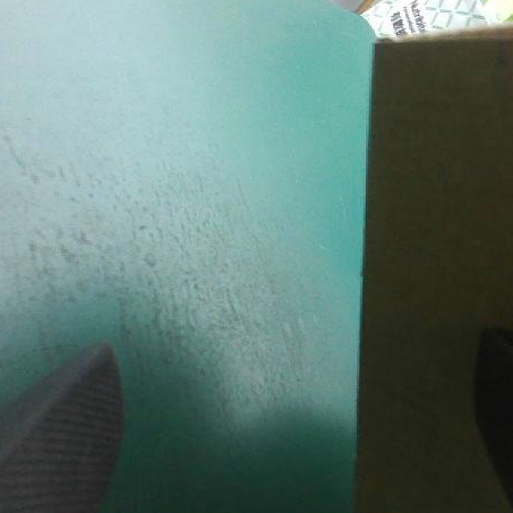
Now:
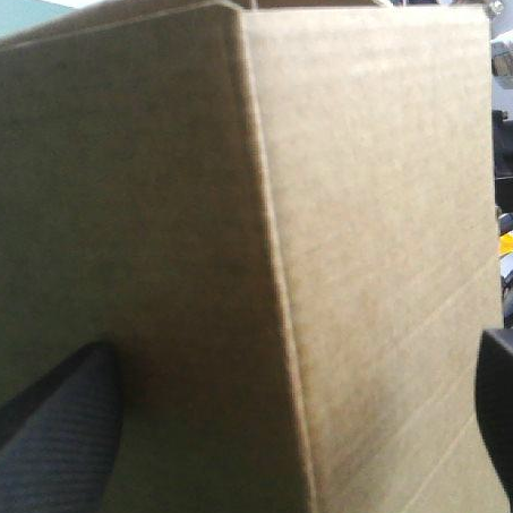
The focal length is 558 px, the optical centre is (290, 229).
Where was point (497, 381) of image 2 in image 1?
on the gripper
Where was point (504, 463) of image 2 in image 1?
on the gripper
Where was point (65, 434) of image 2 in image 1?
on the gripper
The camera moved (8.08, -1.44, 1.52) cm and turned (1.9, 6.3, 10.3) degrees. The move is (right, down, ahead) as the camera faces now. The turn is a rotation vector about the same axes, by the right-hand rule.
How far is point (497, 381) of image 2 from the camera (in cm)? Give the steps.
In image 1: it moves with the camera, so can't triangulate
Estimated depth: about 10.7 cm
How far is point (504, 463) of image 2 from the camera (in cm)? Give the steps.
In image 1: it moves with the camera, so can't triangulate
Estimated depth: about 10.6 cm
